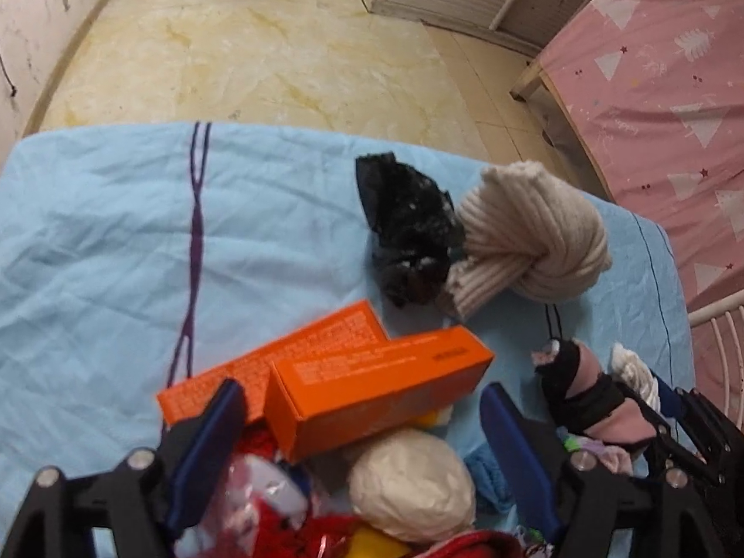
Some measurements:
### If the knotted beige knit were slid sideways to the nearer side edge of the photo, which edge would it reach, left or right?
right

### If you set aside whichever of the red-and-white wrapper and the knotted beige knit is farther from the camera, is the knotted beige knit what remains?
no

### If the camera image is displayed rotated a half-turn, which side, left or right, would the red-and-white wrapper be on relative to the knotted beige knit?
right

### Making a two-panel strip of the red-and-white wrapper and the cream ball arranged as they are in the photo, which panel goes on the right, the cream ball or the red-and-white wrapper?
the cream ball

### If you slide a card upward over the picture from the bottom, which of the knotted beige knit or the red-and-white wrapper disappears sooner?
the red-and-white wrapper

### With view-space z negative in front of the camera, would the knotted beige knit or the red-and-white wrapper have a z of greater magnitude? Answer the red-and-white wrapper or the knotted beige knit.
the knotted beige knit

